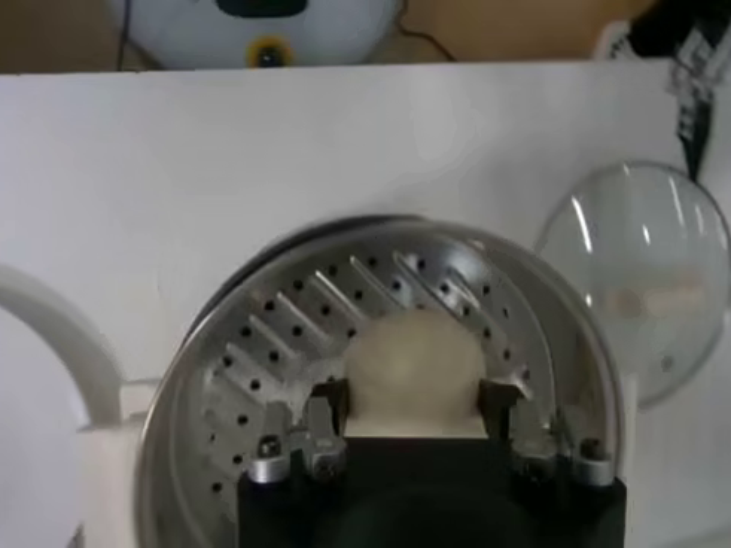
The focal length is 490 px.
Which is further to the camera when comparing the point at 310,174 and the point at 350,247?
the point at 310,174

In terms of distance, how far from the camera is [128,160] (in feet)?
1.417

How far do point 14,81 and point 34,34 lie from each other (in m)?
0.742

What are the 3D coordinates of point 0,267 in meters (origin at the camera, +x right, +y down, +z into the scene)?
(-0.304, -0.005, 0.420)

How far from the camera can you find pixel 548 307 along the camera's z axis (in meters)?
0.344

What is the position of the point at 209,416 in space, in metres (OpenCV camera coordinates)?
(-0.101, 0.093, 0.322)

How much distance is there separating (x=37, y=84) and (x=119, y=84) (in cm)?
6.1

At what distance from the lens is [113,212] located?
0.434 m

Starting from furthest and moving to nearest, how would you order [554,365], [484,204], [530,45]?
[530,45], [484,204], [554,365]

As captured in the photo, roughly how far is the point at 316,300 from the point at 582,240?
348mm

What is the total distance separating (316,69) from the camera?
0.452 m

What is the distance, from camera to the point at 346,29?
905 mm

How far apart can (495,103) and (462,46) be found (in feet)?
2.785

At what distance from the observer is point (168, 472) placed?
0.303 m

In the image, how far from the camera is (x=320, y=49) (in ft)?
2.952

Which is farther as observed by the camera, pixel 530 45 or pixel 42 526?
pixel 530 45

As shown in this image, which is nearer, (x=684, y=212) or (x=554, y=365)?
(x=554, y=365)

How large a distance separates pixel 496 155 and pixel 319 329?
0.959 feet

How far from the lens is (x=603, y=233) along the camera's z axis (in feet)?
1.763

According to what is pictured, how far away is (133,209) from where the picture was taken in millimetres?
437

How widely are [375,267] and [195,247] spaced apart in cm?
20.1

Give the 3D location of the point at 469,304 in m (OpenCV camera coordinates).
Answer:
(0.077, 0.022, 0.354)

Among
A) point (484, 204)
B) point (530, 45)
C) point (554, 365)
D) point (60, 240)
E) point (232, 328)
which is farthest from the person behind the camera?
point (530, 45)
